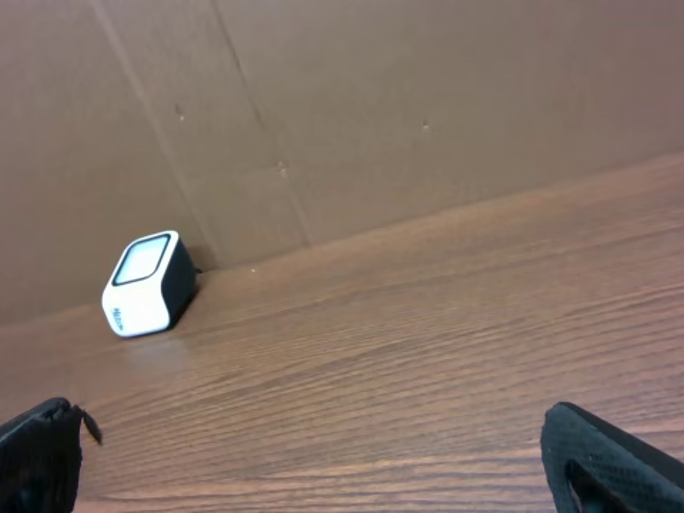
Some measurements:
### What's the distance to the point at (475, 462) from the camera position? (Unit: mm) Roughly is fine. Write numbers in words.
two hundred eighty-five millimetres

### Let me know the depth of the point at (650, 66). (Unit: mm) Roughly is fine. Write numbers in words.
five hundred eighteen millimetres

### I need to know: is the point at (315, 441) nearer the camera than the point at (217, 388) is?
yep

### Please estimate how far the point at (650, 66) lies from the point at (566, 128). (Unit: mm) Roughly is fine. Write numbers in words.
one hundred one millimetres

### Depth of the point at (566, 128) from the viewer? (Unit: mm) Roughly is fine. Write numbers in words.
five hundred fifty-eight millimetres

